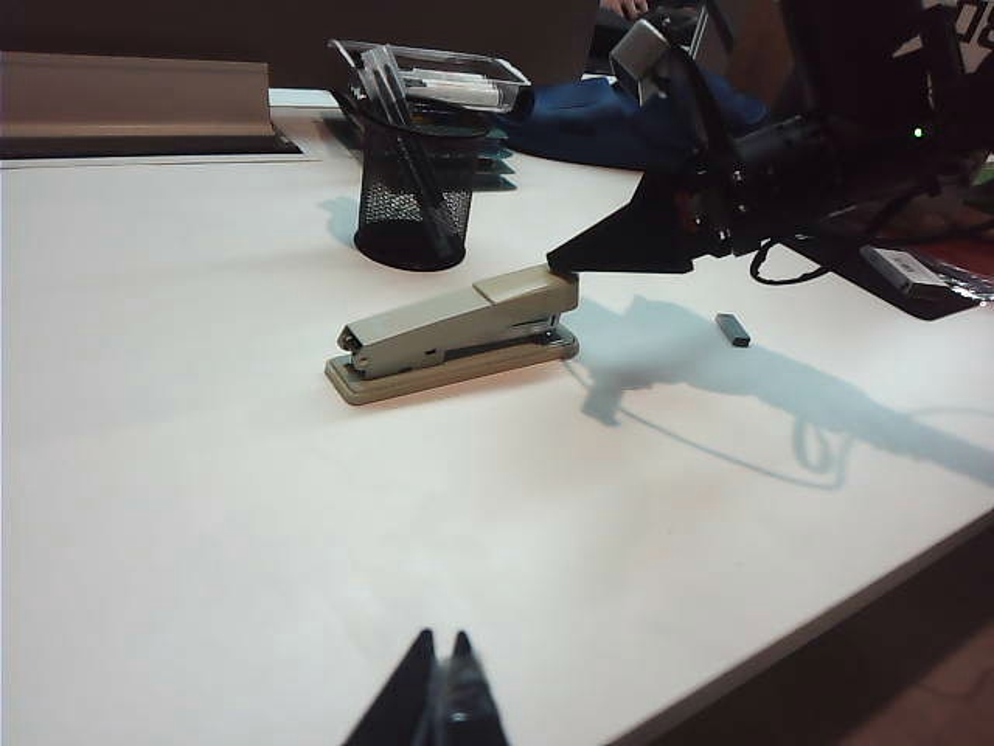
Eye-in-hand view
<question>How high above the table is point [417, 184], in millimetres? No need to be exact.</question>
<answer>Its height is 60 mm.</answer>
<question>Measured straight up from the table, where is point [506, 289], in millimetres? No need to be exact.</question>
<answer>It's 51 mm up.</answer>
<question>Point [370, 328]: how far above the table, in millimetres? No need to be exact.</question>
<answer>Its height is 31 mm.</answer>
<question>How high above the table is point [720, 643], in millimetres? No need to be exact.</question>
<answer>Its height is 0 mm.</answer>
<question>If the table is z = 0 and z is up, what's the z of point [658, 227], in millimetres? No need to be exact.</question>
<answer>Its height is 97 mm.</answer>
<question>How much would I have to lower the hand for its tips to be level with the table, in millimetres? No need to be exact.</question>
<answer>The tips are 149 mm up.</answer>
